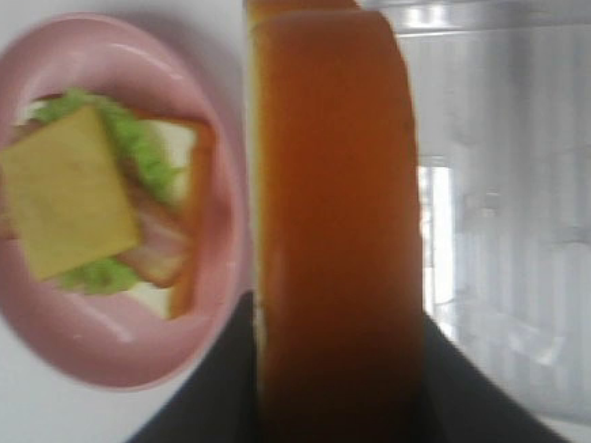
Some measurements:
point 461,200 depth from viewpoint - 31.3 cm.
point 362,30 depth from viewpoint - 8.2 cm.
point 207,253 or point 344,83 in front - Point 344,83.
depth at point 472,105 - 30.4 cm.
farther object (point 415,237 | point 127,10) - Point 127,10.
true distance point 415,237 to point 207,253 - 30.5 cm.
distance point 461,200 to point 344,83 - 24.6 cm.
